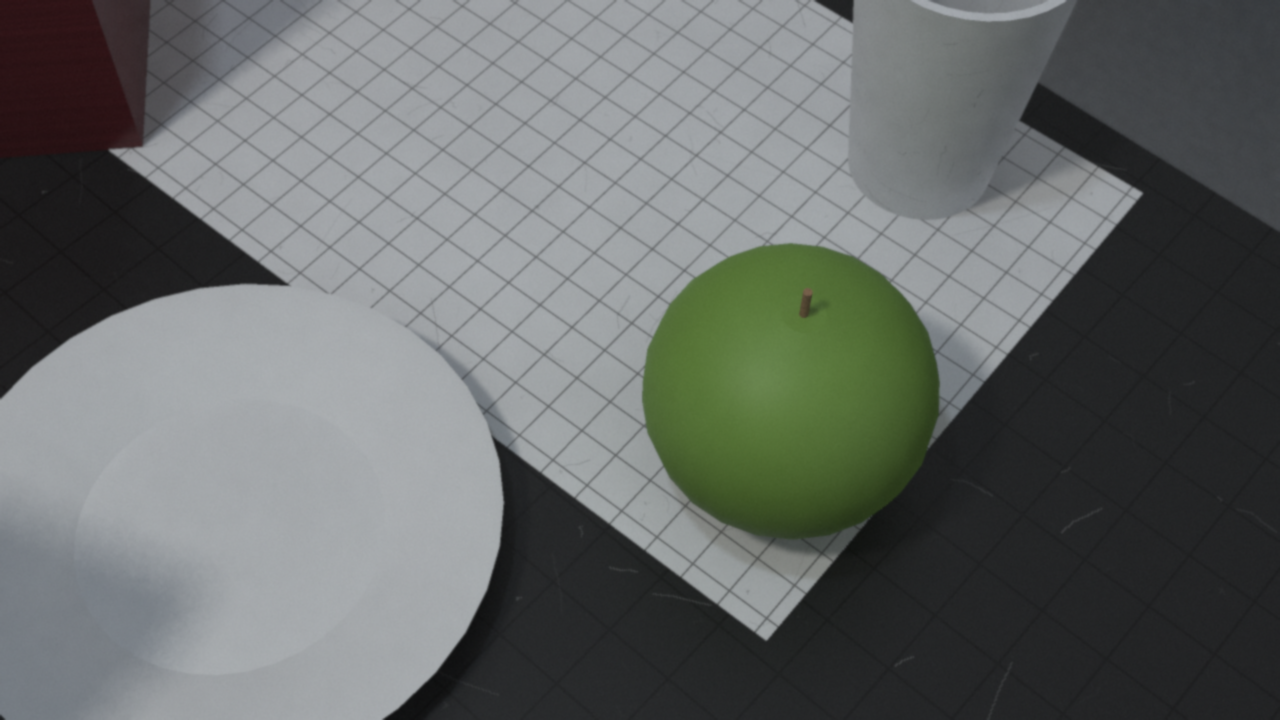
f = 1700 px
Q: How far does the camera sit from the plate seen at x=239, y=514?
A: about 49.5cm
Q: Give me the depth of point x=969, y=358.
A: about 53.5cm
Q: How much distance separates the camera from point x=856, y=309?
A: about 45.3cm
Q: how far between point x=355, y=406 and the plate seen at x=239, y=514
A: about 4.7cm
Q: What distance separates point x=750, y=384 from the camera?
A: about 44.4cm
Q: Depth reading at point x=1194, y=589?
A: about 49.4cm
